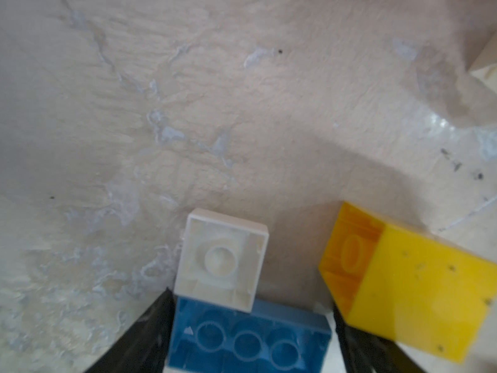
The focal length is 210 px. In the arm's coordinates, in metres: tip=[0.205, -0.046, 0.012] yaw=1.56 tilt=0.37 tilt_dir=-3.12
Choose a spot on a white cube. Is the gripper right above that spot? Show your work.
White cube: pixel (224, 246)
Spot straight below the gripper: (251, 300)
Gap right in the image ≈ -0.010 m
Gap up in the image ≈ 0.028 m
Image right, in the arm's axes = (cos(yaw), sin(yaw)) = (cos(1.56), sin(1.56)) = (0.011, 1.000)
Image up, in the arm's axes = (-sin(yaw), cos(yaw)) = (-1.000, 0.011)
Move = gap right × image right + gap up × image up = -0.010 × (0.011, 1.000) + 0.028 × (-1.000, 0.011) = (-0.028, -0.010) m
Target = tip + move = (0.205, -0.046) + (-0.028, -0.010) = (0.177, -0.056) m
Distance to move = √((-0.028)² + (-0.010)²) = 0.030 m
Lined up (within 0.02 m)? 0.030 ≥ 0.02, so no
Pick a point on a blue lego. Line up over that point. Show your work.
Blue lego: pixel (272, 339)
Spot straight below the gripper: (251, 300)
Gap right in the image ≈ 0.008 m
Gap up in the image ≈ -0.009 m
Image right, in the arm's axes = (cos(yaw), sin(yaw)) = (cos(1.56), sin(1.56)) = (0.011, 1.000)
Image up, in the arm's axes = (-sin(yaw), cos(yaw)) = (-1.000, 0.011)
Move = gap right × image right + gap up × image up = 0.008 × (0.011, 1.000) + (-0.009) × (-1.000, 0.011) = (0.009, 0.008) m
Target = tip + move = (0.205, -0.046) + (0.009, 0.008) = (0.214, -0.038) m
Distance to move = √(0.009² + 0.008²) = 0.012 m
Lined up already (within 0.02 m)? 0.012 < 0.02, so yes
